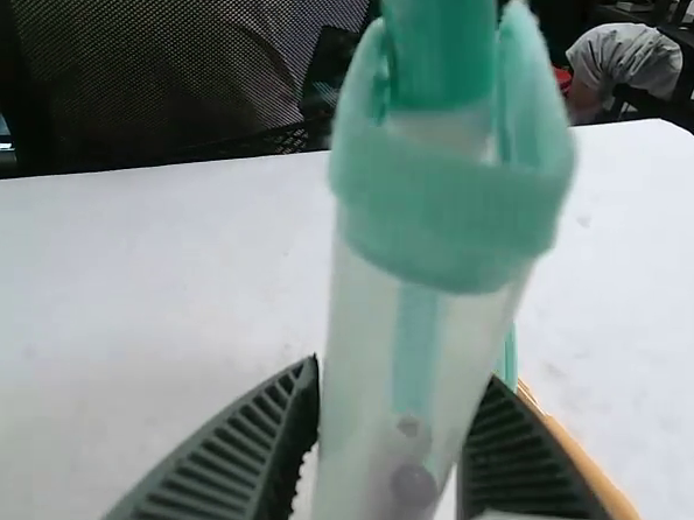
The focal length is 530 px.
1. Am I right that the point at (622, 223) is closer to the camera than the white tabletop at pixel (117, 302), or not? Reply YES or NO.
NO.
